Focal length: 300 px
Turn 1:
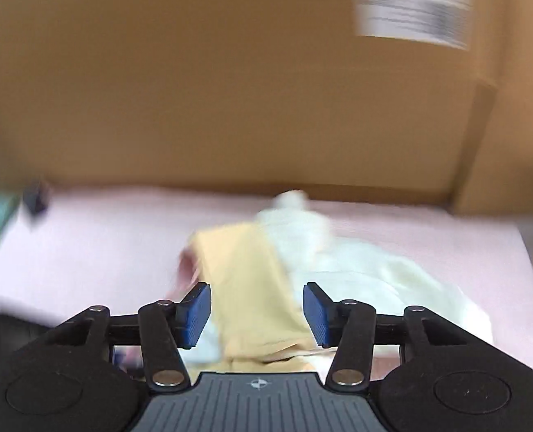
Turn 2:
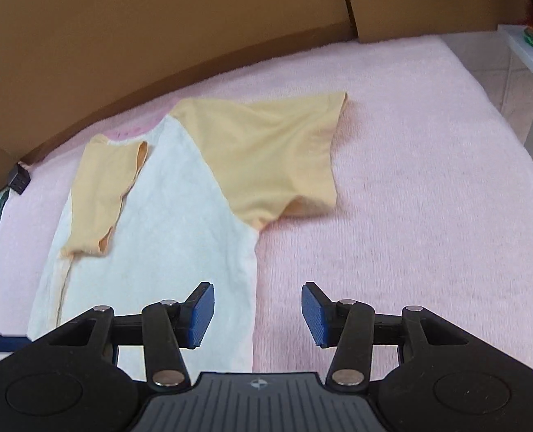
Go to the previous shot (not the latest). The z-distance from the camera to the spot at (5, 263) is 30.7 centimeters.
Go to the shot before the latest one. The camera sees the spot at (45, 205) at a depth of 38.2 centimeters.
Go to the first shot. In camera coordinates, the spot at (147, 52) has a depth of 24.5 centimeters.
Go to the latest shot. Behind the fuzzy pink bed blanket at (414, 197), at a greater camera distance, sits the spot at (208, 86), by 15.8 centimeters.
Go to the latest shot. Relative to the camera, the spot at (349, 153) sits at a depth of 23.8 centimeters.
